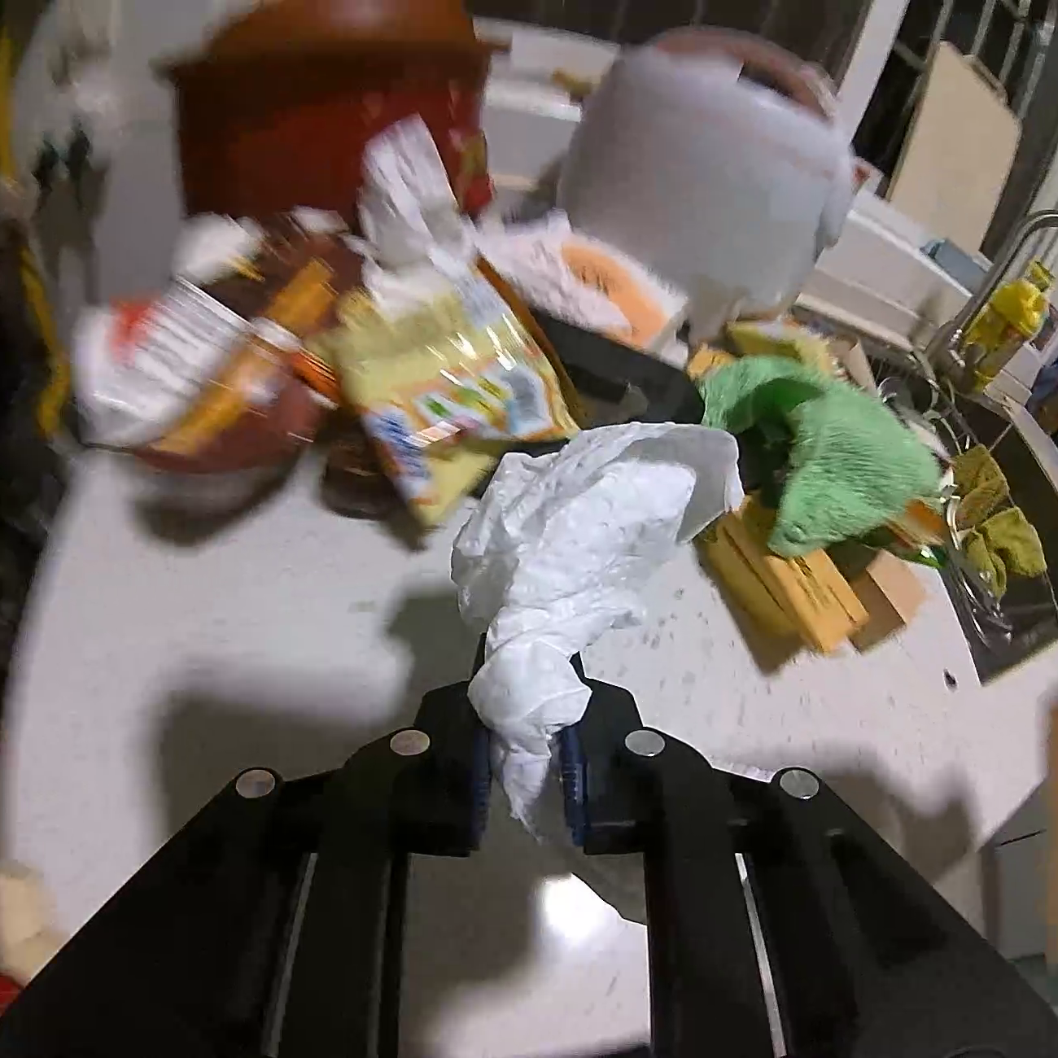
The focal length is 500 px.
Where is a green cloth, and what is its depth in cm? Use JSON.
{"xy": [819, 456], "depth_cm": 18.5}
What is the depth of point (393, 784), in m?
0.070
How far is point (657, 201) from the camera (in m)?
0.254
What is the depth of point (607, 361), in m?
0.224
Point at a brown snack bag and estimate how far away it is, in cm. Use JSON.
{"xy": [217, 382], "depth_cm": 15.8}
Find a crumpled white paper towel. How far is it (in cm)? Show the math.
Position in the image: (591, 521)
Edge pixels: (462, 528), (623, 628)
Size in the image = sqrt((623 - 462)**2 + (628 - 528)**2) = 190 px
Actual size ~ 4.4 cm
Depth = focal length * actual size / size in the image = 500 * 4.4 / 190 = 11.6 cm
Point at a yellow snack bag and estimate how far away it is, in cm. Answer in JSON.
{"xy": [443, 382], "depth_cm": 17.5}
